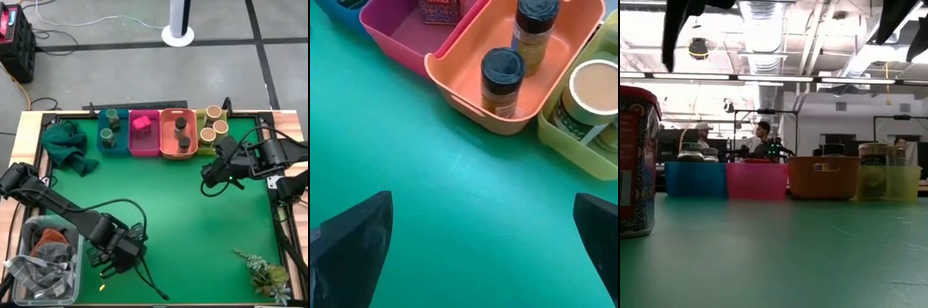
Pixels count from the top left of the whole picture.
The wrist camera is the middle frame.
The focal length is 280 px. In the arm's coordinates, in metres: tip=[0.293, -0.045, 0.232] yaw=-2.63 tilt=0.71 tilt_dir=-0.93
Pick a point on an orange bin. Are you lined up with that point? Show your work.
Orange bin: pixel (539, 79)
Spot straight below the gripper: (491, 236)
Error right in the picture ≈ 0.073 m
Error up in the picture ≈ 0.206 m
Picture right, in the arm's axes = (cos(yaw), sin(yaw)) = (cos(-2.63), sin(-2.63)) = (-0.872, -0.490)
Picture up, in the arm's axes = (-sin(yaw), cos(yaw)) = (0.490, -0.872)
Move = error right × picture right + error up × picture up = 0.073 × (-0.872, -0.490) + 0.206 × (0.490, -0.872) = (0.037, -0.215) m
Target = tip + move = (0.293, -0.045) + (0.037, -0.215) = (0.330, -0.260) m
Distance to move = √(0.037² + (-0.215)²) = 0.218 m
Lined up (within 0.02 m)? 0.218 ≥ 0.02, so no
